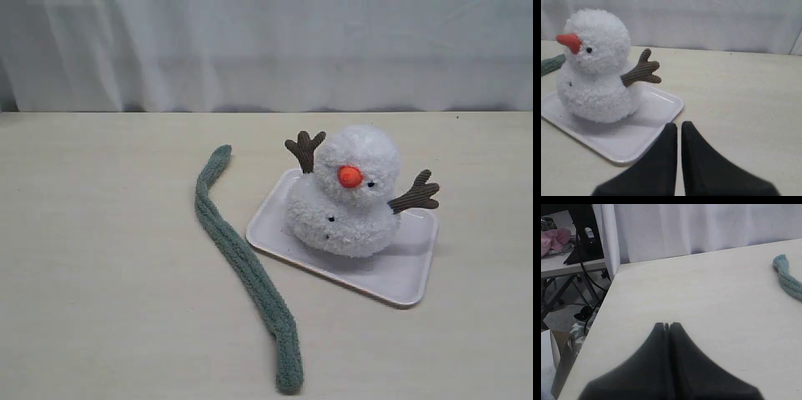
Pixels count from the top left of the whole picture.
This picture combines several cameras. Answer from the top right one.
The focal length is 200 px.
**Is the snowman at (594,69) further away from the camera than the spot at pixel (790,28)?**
nope

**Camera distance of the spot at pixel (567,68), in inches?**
13.1 in

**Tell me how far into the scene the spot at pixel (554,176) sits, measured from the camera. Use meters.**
0.289 m

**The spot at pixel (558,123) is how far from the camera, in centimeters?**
36.9 cm

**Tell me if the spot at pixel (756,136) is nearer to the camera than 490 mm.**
yep

